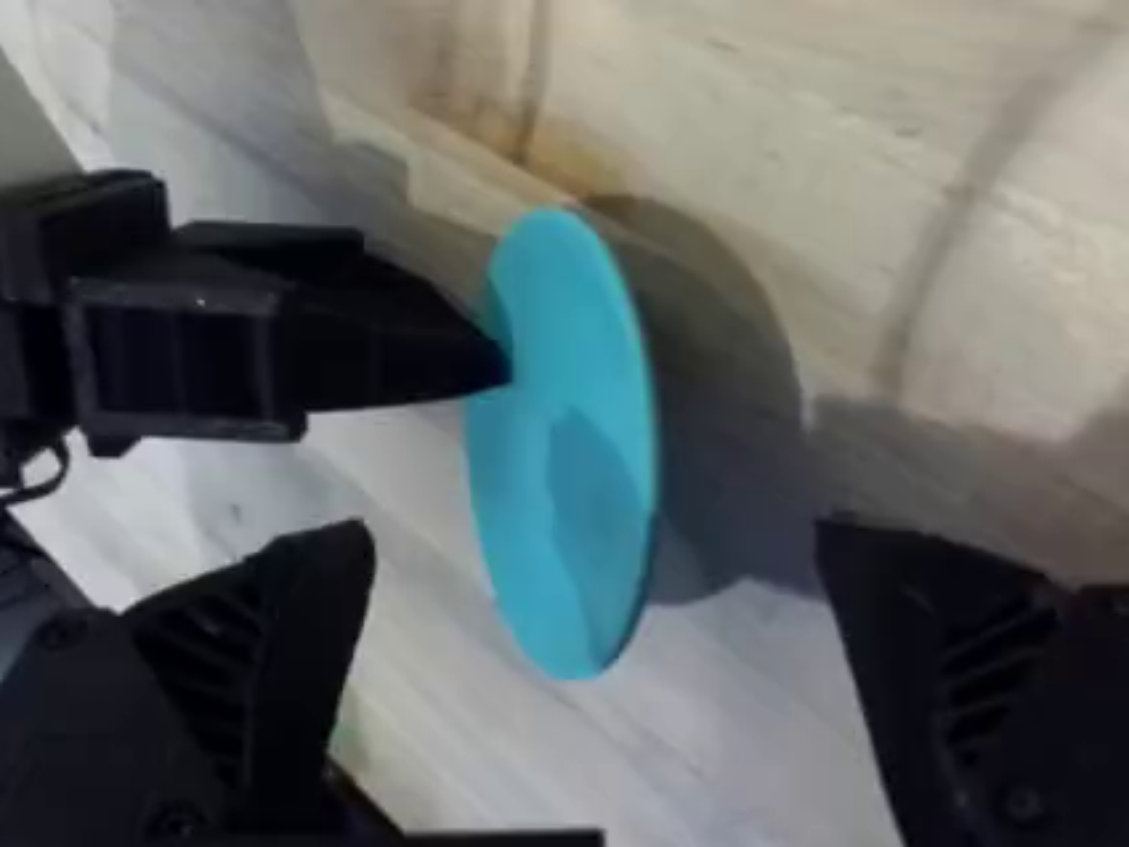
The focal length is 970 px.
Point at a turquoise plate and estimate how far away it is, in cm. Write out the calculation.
Pixel: (575, 442)
Edges: (560, 208), (560, 678)
Size in the image = 678 - 208 = 470 px
True size: about 11.3 cm
Distance = focal length * true size / size in the image = 970 * 11.3 / 470 = 23.3 cm
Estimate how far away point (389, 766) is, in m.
0.40
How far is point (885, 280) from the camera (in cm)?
20.3
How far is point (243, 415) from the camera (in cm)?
22.8
